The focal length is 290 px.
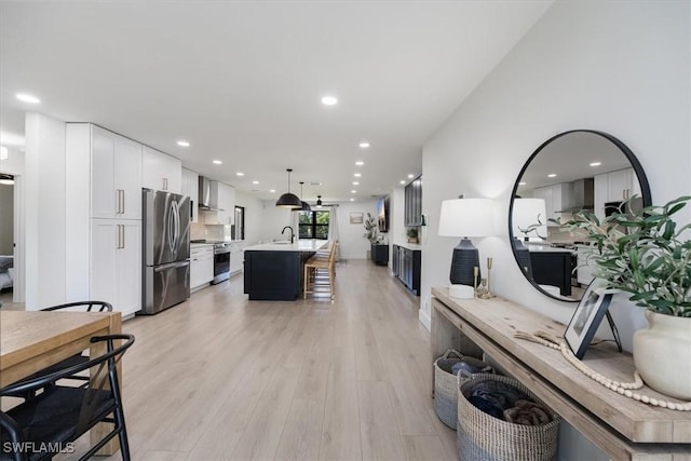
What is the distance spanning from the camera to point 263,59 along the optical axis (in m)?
2.03

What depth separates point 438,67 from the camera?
6.88 feet

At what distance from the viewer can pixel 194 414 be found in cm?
195

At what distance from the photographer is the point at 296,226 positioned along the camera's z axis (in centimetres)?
1158

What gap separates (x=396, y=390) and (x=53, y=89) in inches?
151

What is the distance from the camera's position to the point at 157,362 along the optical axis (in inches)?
106

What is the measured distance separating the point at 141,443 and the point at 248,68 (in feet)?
8.28

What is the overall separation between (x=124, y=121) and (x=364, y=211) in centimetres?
892

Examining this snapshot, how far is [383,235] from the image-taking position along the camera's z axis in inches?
416

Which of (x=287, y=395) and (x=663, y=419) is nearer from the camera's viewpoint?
(x=663, y=419)

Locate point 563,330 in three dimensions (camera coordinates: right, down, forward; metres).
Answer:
(0.99, 0.46, 1.32)

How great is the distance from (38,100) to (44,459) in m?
3.24

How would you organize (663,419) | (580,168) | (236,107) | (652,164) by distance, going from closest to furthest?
1. (663,419)
2. (652,164)
3. (580,168)
4. (236,107)

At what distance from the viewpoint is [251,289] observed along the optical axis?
5.08 m

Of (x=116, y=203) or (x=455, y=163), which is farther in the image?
(x=116, y=203)

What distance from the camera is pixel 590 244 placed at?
1.22 metres

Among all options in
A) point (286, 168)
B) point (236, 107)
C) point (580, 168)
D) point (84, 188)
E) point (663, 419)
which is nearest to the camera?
point (663, 419)

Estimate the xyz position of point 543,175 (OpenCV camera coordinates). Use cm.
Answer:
(107, -30, 157)

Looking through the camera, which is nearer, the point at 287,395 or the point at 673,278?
the point at 673,278

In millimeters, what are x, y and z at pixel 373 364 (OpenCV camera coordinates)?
(256, 1245, 2695)

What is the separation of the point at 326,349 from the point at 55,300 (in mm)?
3065

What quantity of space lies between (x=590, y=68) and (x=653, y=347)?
3.90 ft

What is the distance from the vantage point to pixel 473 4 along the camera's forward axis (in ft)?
4.95
